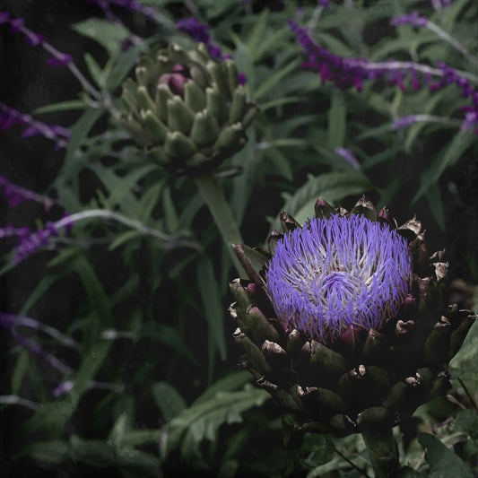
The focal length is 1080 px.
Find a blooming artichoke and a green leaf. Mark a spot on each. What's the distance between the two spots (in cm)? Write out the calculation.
Blooming artichoke: at (346, 319), depth ≈ 52.5 cm
Green leaf: at (212, 308), depth ≈ 86.1 cm
Difference across the image ≈ 7.5 cm
Depth difference = 86.1 − 52.5 = 33.6 cm
Distance = √(difference across the image² + depth difference²) = √(7.5² + 33.6²) = 34.4 cm
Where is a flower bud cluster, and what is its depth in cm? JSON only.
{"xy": [186, 108], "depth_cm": 70.2}
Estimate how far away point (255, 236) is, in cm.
88.7
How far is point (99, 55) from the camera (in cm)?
95.9
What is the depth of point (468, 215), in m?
0.83
